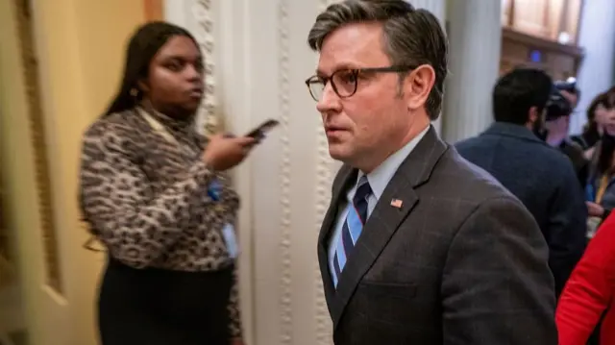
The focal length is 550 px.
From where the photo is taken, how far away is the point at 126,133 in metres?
1.21

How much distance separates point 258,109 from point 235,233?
1.20 feet

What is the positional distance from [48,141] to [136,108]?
865mm

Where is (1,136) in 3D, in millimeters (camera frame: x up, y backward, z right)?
(139, -2131, -1194)

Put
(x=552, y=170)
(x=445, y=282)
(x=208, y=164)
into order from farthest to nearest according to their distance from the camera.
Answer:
(x=552, y=170) → (x=208, y=164) → (x=445, y=282)

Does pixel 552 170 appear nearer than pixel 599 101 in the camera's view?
Yes

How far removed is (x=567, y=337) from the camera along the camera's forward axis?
3.73 feet

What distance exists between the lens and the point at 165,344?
1.26m

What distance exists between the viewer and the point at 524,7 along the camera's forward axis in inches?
161

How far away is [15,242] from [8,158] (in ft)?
1.17

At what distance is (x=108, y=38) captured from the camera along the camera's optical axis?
174cm

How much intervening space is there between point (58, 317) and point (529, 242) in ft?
6.19

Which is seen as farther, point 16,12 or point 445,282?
point 16,12

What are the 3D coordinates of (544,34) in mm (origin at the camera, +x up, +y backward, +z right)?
(1114, -4398, 1907)

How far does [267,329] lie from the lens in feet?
5.66

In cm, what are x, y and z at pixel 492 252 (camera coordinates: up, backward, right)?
(-10, -72, 24)

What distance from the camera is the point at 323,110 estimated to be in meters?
0.87

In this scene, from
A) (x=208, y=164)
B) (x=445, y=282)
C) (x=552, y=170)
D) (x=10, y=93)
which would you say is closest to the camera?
(x=445, y=282)

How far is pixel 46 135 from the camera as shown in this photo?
77.8 inches

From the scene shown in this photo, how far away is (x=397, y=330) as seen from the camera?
2.57 ft

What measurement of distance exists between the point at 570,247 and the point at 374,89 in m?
1.27

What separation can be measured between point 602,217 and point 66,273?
6.41ft
